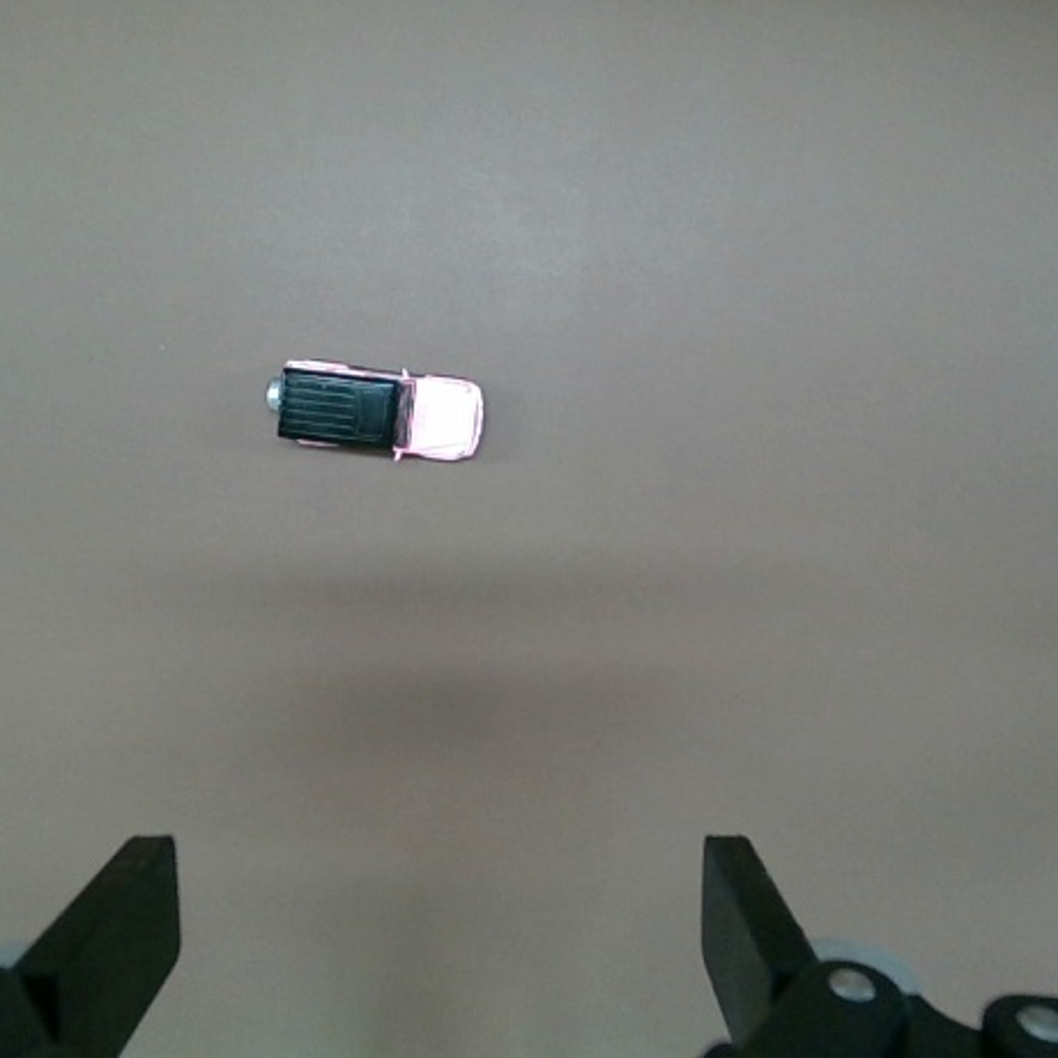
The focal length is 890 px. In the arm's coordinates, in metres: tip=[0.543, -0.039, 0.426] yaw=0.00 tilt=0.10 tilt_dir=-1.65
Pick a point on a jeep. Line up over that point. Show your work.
Jeep: pixel (380, 410)
Spot straight below the gripper: (488, 489)
Offset right in the picture ≈ -0.065 m
Offset up in the picture ≈ 0.056 m
Picture right, in the arm's axes = (cos(yaw), sin(yaw)) = (cos(0.00), sin(0.00)) = (1.000, 0.000)
Picture up, in the arm's axes = (-sin(yaw), cos(yaw)) = (0.000, 1.000)
Move = offset right × picture right + offset up × picture up = -0.065 × (1.000, 0.000) + 0.056 × (0.000, 1.000) = (-0.065, 0.056) m
Goal = tip + move = (0.543, -0.039) + (-0.065, 0.056) = (0.478, 0.017) m
Distance to move = √((-0.065)² + 0.056²) = 0.086 m
Lined up before the move (within 0.02 m)? 0.086 ≥ 0.02, so no
